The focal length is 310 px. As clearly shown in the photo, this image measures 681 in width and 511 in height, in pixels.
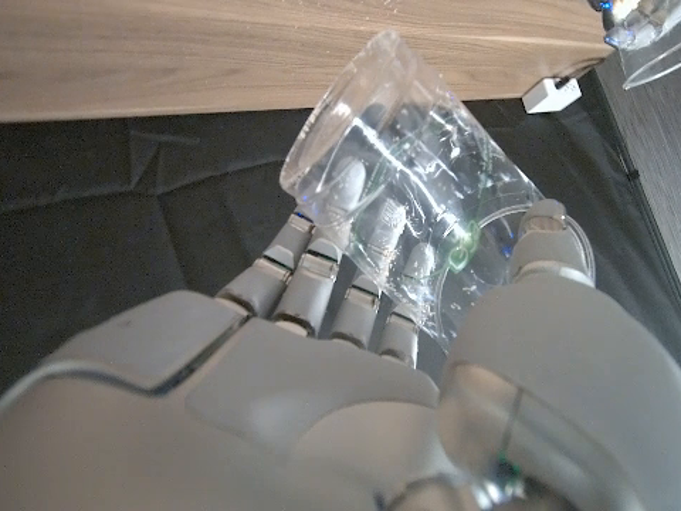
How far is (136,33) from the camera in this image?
402 millimetres

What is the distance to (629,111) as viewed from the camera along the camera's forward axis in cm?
157.5

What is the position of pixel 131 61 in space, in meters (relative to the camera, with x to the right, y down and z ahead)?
(-0.250, -0.218, 0.433)

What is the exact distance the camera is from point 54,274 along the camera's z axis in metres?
0.486

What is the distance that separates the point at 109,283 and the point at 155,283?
0.178 feet

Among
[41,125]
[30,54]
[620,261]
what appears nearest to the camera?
[30,54]

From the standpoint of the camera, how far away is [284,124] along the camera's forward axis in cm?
60.1

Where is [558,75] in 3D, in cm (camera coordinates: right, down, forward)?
(56.4, -42.9, 75.7)

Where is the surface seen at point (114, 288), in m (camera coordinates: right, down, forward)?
(-0.316, 0.045, 0.498)

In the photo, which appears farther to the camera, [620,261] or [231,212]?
[620,261]

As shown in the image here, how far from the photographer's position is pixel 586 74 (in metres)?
0.869

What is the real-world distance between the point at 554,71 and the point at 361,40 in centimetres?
56.6

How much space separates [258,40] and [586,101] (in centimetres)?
97.0

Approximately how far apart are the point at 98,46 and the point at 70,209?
0.706 feet

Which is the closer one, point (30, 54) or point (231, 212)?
point (30, 54)

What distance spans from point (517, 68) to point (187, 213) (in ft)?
2.391

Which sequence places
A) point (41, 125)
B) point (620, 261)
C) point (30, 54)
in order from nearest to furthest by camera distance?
point (30, 54)
point (41, 125)
point (620, 261)

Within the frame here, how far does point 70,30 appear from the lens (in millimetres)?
382

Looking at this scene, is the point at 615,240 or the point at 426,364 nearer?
the point at 426,364

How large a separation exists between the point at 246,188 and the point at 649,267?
108.1 centimetres

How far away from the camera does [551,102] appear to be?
2.585 feet

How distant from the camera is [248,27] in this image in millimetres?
427

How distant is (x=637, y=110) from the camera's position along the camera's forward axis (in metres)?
1.540
